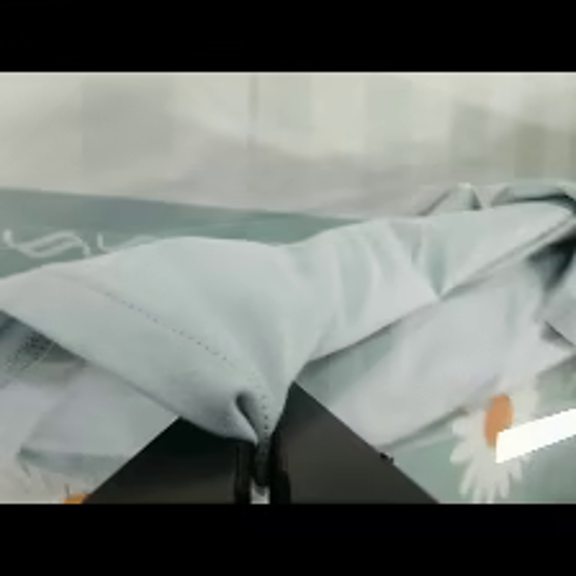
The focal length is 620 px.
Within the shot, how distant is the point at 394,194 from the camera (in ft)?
1.133

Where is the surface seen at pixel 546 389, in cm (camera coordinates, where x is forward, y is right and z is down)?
(48.4, 21.8, 7.2)

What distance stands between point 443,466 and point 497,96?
243 mm

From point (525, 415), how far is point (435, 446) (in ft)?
0.373

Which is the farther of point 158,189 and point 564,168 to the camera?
point 564,168

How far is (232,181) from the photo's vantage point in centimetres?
27.4

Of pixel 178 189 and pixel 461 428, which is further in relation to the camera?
pixel 461 428

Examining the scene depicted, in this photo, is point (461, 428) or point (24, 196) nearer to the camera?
point (24, 196)

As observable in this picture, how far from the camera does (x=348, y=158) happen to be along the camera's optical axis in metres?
0.320

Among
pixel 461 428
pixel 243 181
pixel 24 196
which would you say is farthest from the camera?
pixel 461 428

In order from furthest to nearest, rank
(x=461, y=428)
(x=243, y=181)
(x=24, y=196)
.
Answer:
(x=461, y=428), (x=243, y=181), (x=24, y=196)

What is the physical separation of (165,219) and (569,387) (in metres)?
0.402

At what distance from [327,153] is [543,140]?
21.9 cm

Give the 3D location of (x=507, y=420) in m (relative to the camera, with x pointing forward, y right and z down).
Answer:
(0.449, 0.174, 0.089)

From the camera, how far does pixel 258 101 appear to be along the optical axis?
0.280 meters

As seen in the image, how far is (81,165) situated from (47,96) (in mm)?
26

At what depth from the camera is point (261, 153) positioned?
0.283m

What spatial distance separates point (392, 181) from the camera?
343 millimetres

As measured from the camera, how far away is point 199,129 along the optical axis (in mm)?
262

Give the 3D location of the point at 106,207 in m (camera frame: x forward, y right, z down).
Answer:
(0.237, -0.062, -0.035)

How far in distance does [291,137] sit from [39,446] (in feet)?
0.575

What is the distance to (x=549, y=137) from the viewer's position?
448 millimetres

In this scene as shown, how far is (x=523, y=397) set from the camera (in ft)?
1.511
